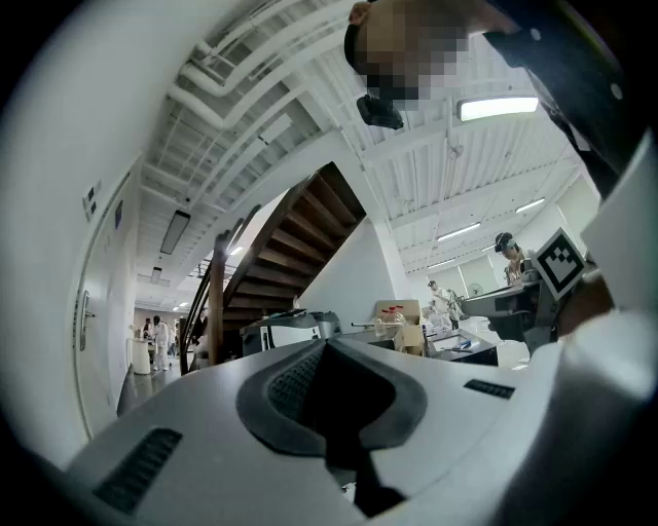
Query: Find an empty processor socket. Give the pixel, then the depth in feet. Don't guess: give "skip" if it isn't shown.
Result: skip
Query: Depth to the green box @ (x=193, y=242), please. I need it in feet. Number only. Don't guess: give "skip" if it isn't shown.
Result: skip
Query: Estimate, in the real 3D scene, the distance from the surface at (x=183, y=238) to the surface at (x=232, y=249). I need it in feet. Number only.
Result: 4.5
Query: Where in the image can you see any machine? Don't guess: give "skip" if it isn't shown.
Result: (x=285, y=332)
